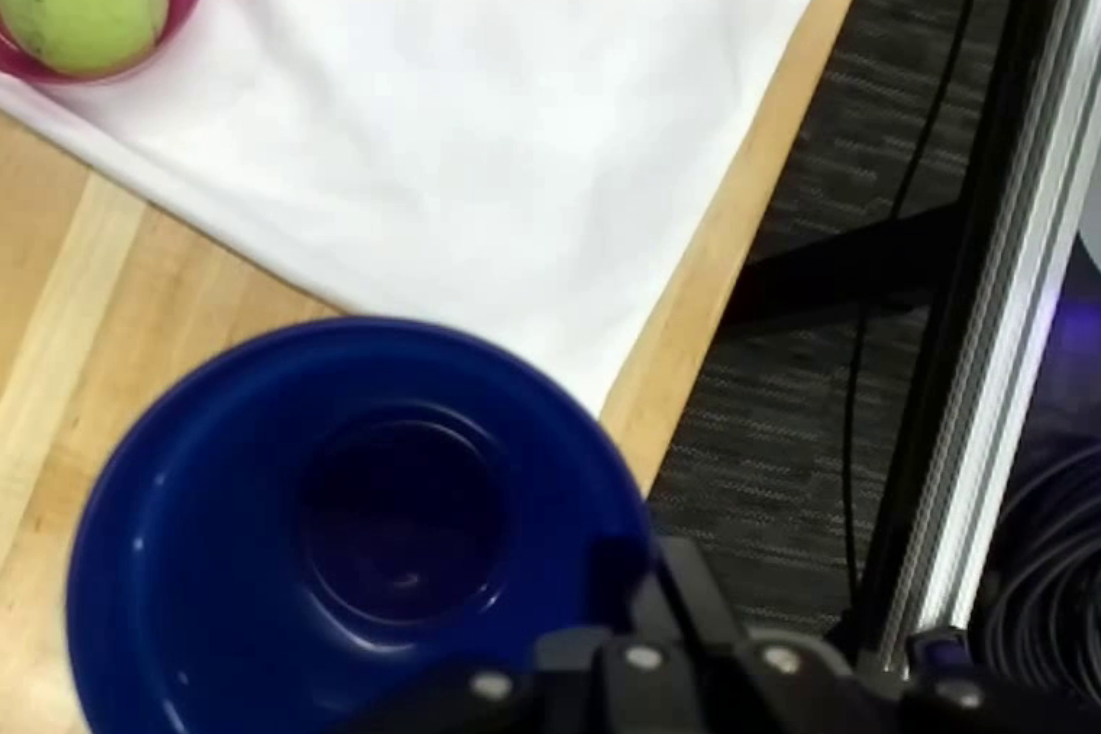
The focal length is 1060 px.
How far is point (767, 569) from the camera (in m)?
1.625
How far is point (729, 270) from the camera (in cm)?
50.6
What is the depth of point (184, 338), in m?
0.469
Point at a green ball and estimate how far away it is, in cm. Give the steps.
Pixel: (87, 25)
Edge pixels: (5, 27), (162, 27)
Span in the image = 162 − 5 = 157 px
Physical span ≈ 5.8 cm
Distance = focal length × physical span / span in the image = 1060 × 5.8 / 157 = 39.2 cm
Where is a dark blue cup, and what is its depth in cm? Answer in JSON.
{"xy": [364, 495], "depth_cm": 21.2}
